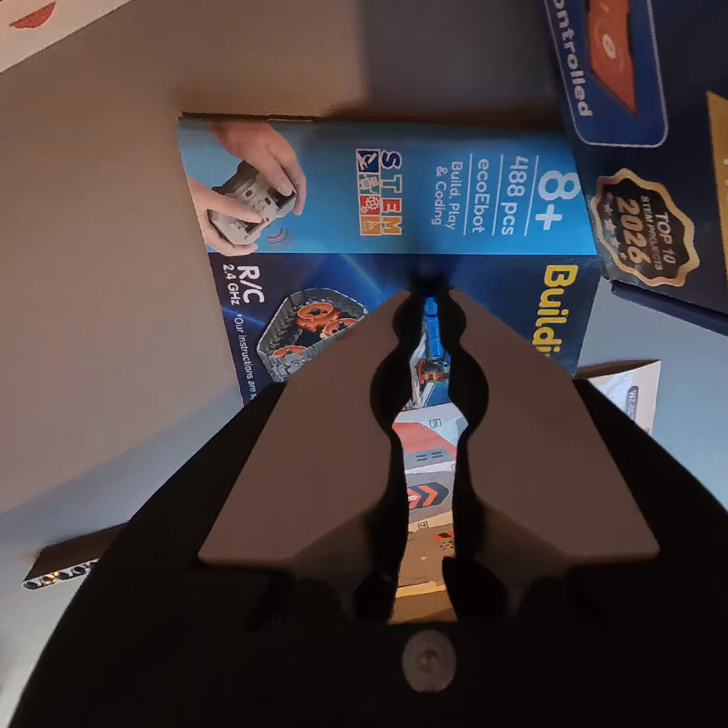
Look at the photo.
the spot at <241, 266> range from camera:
15 cm
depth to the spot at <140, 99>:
13 cm
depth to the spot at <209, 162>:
13 cm
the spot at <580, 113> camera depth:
9 cm
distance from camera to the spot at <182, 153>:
13 cm
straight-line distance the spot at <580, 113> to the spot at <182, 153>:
10 cm
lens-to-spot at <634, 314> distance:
15 cm
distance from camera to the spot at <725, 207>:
7 cm
